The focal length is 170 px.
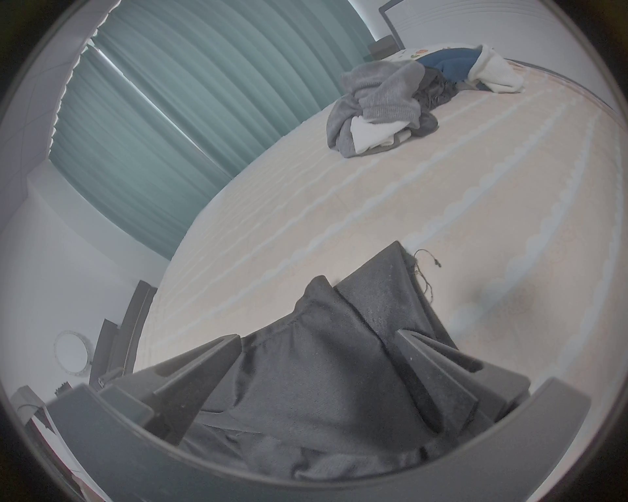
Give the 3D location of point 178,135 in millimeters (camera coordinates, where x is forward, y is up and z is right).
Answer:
(1033, 1007, -1173)

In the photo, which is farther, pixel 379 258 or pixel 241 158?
pixel 241 158

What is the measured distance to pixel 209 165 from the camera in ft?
4.265

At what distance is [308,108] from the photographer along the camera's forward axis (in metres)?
1.111

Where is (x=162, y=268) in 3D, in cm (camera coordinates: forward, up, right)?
(184.4, -23.0, -207.9)

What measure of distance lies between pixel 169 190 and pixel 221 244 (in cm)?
167.1

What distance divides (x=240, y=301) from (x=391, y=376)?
220 mm

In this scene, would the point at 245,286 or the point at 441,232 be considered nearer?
the point at 441,232

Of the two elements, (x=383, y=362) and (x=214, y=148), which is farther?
(x=214, y=148)

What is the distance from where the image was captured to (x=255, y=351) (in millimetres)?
160

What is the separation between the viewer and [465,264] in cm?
10.4

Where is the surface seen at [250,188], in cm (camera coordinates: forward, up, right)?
(58.4, 23.2, -23.4)

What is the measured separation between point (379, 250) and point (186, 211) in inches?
82.65

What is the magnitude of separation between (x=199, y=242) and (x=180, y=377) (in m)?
0.741

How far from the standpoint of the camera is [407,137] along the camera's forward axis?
22.0cm

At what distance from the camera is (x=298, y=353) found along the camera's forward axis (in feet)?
0.426

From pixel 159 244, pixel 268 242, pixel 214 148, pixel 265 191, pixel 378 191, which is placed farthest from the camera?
pixel 159 244

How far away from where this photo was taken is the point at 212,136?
1.125 metres

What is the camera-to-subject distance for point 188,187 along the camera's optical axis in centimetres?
139.9

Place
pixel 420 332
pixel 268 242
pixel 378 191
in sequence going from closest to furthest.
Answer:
pixel 420 332, pixel 378 191, pixel 268 242

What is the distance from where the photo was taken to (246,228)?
14.83 inches

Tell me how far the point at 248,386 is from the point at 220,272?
0.842ft

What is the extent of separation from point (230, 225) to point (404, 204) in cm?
45.7
